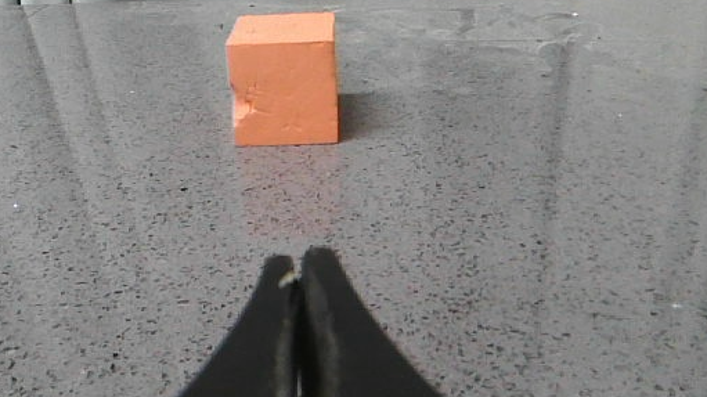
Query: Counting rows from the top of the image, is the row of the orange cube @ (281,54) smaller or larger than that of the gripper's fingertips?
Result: The row number is smaller for the orange cube @ (281,54).
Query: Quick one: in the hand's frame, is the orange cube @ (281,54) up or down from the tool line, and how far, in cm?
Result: The gripper should go 2.5 cm down.
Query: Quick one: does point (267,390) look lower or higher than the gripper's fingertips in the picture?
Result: In the picture, point (267,390) appears lower than the gripper's fingertips.
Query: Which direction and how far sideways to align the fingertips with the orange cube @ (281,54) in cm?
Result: Estimate: 1.3 cm to the left.
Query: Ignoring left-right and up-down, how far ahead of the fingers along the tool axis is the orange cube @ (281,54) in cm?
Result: Roughly 25.6 cm ahead of the tips.
